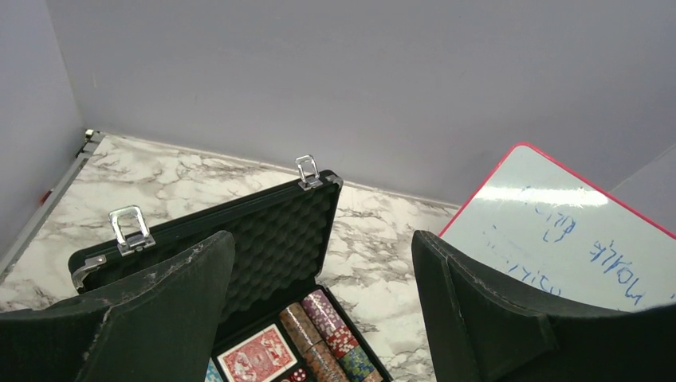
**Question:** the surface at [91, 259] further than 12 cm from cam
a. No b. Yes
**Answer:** b

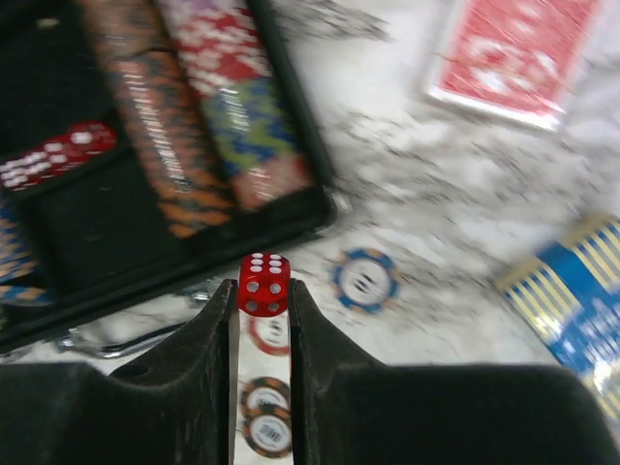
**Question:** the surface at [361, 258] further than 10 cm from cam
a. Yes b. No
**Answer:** a

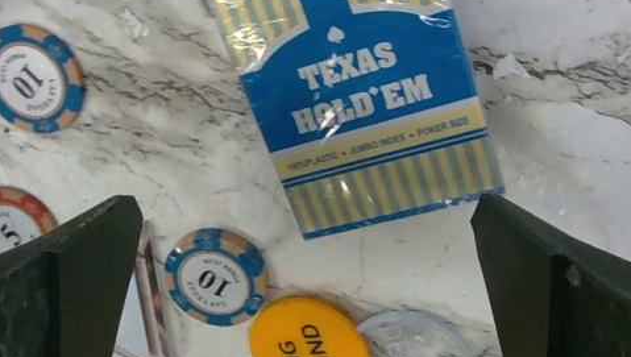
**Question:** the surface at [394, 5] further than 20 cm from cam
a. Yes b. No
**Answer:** b

